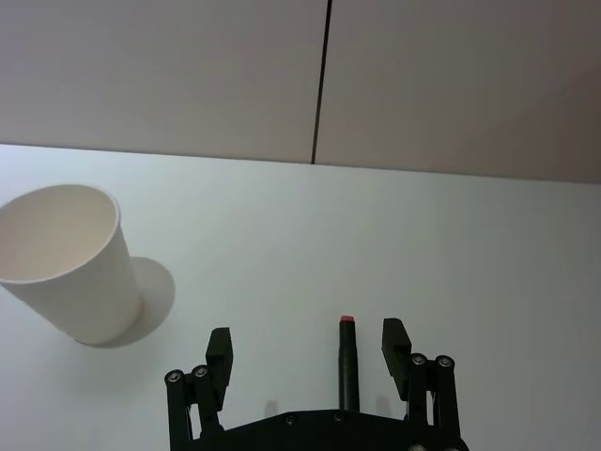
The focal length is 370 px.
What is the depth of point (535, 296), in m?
0.376
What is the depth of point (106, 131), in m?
0.456
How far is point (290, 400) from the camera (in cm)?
29.6
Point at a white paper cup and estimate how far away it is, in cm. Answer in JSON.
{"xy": [90, 288], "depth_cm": 24.7}
